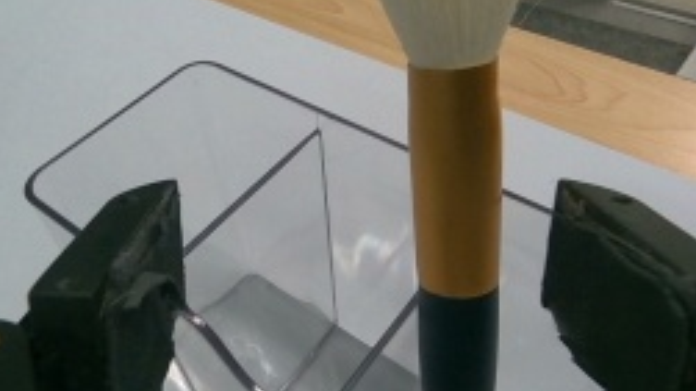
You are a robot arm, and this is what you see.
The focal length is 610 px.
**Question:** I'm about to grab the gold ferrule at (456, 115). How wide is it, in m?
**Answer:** Around 0.016 m.

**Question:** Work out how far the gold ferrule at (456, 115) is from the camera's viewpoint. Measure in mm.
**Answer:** Around 105 mm.

